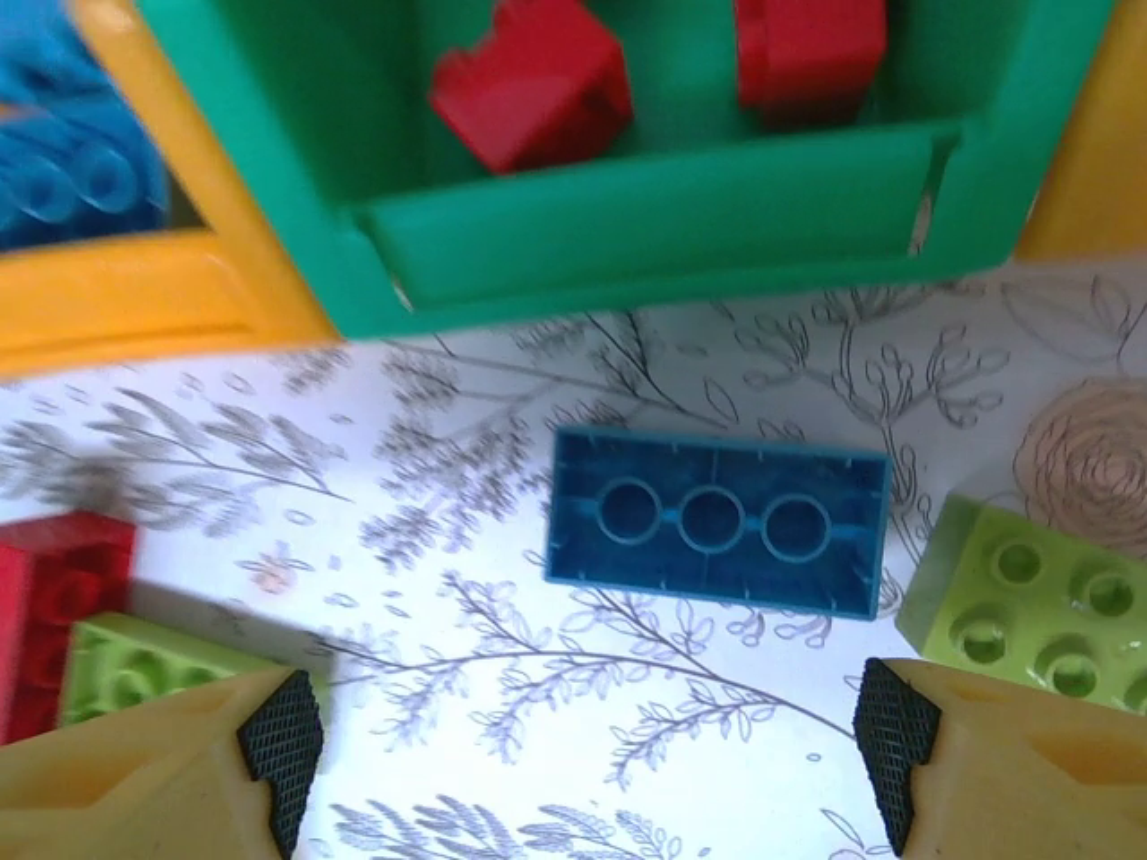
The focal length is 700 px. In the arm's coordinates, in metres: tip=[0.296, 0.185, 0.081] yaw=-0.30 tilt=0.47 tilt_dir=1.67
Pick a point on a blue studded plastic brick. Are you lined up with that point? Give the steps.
Blue studded plastic brick: at (723, 520)
Going straight down, the gripper lands at: (628, 608)
Gap right in the picture ~ 0.019 m
Gap up in the picture ~ 0.016 m
Picture right, in the arm's axes = (cos(yaw), sin(yaw)) = (cos(-0.30), sin(-0.30)) = (0.955, -0.296)
Picture up, in the arm's axes = (-sin(yaw), cos(yaw)) = (0.296, 0.955)
Move = gap right * picture right + gap up * picture up = 0.019 * (0.955, -0.296) + 0.016 * (0.296, 0.955) = (0.023, 0.010) m
New position = tip + move = (0.296, 0.185) + (0.023, 0.010) = (0.319, 0.195) m
Length of the move = sqrt(0.023**2 + 0.010**2) = 0.025 m
Lined up (within 0.02 m)? 0.025 >= 0.02, so no
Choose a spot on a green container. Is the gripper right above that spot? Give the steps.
Green container: at (703, 206)
Going straight down, the gripper lands at: (628, 608)
Gap right in the picture ~ 0.016 m
Gap up in the picture ~ 0.071 m
Picture right, in the arm's axes = (cos(yaw), sin(yaw)) = (cos(-0.30), sin(-0.30)) = (0.955, -0.296)
Picture up, in the arm's axes = (-sin(yaw), cos(yaw)) = (0.296, 0.955)
Move = gap right * picture right + gap up * picture up = 0.016 * (0.955, -0.296) + 0.071 * (0.296, 0.955) = (0.036, 0.063) m
New position = tip + move = (0.296, 0.185) + (0.036, 0.063) = (0.332, 0.248) m
Length of the move = sqrt(0.036**2 + 0.063**2) = 0.073 m
Lined up (within 0.02 m)? 0.073 >= 0.02, so no
